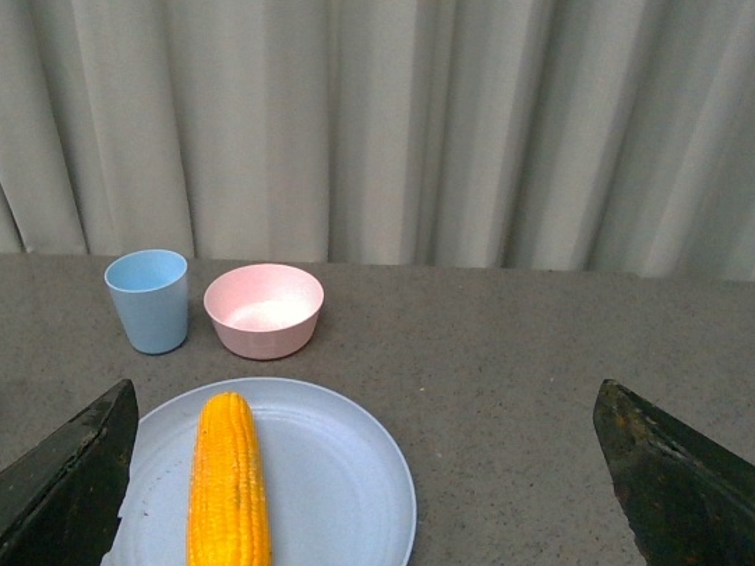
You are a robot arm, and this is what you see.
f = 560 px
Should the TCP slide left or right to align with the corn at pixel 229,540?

Left.

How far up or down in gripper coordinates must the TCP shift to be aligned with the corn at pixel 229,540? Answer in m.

Down by 0.232 meters.

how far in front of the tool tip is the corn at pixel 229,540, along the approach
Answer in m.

0.126 meters.

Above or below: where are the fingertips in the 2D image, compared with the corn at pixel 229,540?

Above.

